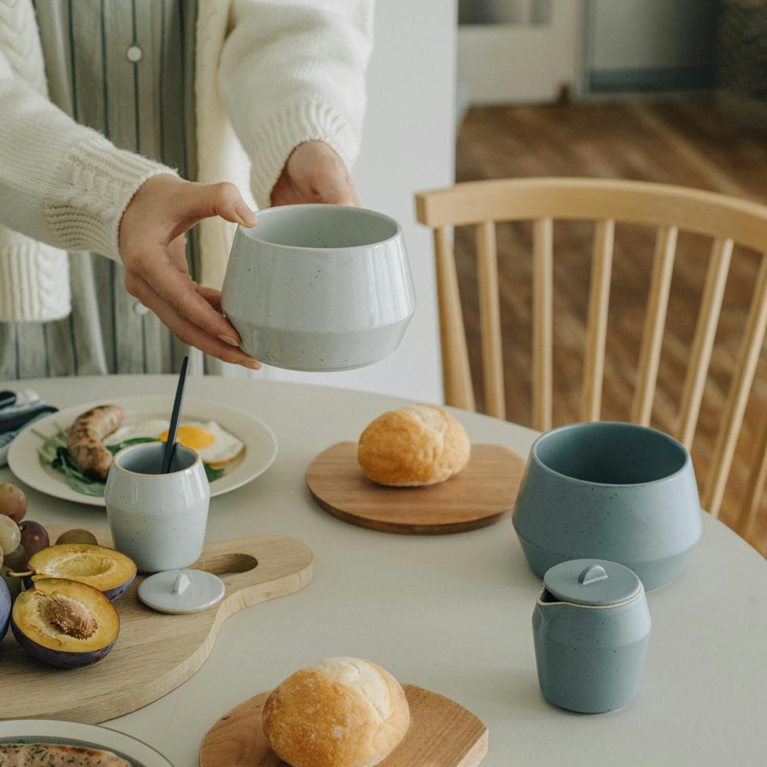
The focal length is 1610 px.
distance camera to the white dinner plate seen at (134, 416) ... 1.624 m
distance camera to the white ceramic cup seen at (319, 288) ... 1.216 m
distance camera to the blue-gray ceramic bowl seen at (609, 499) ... 1.267 m
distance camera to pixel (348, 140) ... 1.607 m
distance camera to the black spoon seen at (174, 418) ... 1.303 m
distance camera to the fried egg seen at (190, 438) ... 1.546 m
